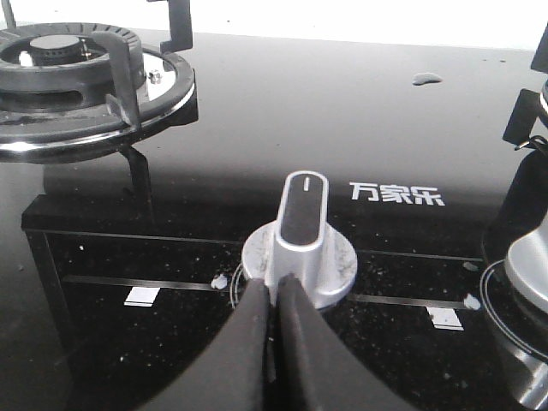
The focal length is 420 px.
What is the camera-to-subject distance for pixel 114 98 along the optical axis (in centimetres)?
26.1

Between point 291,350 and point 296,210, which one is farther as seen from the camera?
point 296,210

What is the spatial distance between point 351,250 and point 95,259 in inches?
4.17

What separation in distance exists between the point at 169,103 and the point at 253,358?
248 millimetres

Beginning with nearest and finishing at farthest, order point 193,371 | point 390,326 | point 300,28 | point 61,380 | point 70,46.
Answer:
point 193,371
point 61,380
point 390,326
point 70,46
point 300,28

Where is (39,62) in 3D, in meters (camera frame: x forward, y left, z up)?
(0.294, 0.162, 0.087)

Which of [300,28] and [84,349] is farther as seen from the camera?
[300,28]

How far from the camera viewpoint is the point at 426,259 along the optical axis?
185 mm

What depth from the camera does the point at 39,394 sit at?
13.1cm

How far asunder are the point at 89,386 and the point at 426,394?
0.106 metres

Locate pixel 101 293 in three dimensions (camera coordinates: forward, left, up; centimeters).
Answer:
(16.4, 6.7, -4.0)

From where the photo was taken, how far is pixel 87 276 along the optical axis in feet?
0.559

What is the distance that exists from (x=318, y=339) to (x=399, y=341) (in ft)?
0.295

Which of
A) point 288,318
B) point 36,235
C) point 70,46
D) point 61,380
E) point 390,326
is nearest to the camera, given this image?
point 288,318

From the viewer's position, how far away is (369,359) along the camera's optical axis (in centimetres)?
14.4

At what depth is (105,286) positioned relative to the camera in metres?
0.167

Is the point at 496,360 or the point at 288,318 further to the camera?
the point at 496,360

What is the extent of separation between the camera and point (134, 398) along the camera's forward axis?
0.131 meters

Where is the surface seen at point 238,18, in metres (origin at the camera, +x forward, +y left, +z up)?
(0.544, 0.046, 0.218)

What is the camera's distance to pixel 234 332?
0.252ft

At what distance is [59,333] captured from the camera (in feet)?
0.489

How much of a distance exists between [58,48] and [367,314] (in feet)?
0.878

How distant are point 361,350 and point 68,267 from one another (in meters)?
0.120
